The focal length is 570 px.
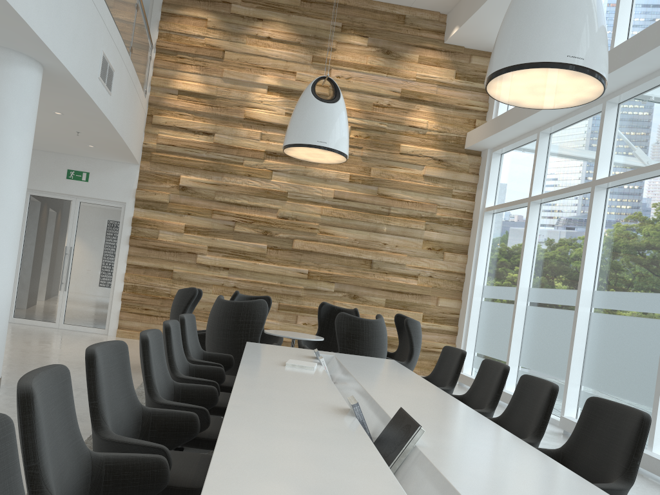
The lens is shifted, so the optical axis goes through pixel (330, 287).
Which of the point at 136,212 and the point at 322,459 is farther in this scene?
the point at 136,212

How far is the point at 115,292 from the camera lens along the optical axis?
33.5 ft

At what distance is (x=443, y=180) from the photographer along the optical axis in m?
10.6

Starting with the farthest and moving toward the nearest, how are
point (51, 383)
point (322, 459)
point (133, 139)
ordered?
point (133, 139) → point (322, 459) → point (51, 383)

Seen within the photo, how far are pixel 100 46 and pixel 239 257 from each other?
460 cm

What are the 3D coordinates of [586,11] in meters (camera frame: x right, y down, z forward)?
(1.79, -1.92, 3.98)

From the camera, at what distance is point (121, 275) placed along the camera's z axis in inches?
402

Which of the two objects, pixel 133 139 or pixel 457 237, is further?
pixel 457 237

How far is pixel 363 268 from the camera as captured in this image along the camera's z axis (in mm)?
10516

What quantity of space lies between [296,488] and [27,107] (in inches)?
195

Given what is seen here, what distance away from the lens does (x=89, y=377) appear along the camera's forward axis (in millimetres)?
2471

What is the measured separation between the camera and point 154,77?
10.2 meters

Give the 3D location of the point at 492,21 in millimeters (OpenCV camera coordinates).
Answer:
(2715, -4429, 9536)

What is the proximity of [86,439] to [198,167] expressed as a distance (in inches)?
270

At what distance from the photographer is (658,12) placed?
6785 mm

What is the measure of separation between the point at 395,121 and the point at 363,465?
30.3 feet

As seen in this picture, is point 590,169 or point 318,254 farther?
point 318,254

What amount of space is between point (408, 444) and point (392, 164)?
8598mm

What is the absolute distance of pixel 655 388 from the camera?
602cm

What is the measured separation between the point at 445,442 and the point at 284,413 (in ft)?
2.55

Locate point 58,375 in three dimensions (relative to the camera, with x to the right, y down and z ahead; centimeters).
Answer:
(-95, 31, 201)

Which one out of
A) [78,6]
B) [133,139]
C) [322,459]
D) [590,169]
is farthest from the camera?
[133,139]

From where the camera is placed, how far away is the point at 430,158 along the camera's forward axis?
1058cm
